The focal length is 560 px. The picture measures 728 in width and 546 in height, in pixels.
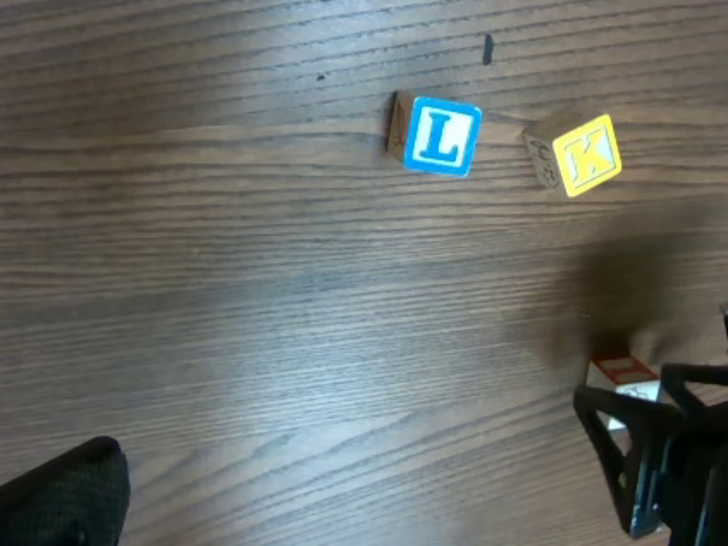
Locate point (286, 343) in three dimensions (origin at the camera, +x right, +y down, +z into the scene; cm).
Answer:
(-3.9, 3.6, 28.9)

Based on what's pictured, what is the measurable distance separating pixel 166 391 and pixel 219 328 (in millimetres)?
44

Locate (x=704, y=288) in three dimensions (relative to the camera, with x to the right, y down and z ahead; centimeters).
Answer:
(21.1, 1.0, 32.8)

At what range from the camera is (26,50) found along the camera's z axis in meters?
0.223

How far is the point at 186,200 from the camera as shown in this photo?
10.03 inches

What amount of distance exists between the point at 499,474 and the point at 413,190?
197 mm

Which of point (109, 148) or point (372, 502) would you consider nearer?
point (109, 148)

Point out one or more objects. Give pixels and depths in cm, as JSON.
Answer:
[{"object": "blue block", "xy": [439, 138], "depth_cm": 23.3}]

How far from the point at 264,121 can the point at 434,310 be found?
0.423ft

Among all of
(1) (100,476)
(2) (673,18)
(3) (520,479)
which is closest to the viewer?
(1) (100,476)

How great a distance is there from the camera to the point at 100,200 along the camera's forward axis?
248 mm

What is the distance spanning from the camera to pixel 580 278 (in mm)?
308

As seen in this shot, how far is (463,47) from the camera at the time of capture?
0.250 m

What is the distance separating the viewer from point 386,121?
0.257 meters

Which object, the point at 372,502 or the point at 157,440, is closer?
the point at 157,440

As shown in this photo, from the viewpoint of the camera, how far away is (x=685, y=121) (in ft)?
0.930

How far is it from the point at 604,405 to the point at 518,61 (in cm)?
18.0

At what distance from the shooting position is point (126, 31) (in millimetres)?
226
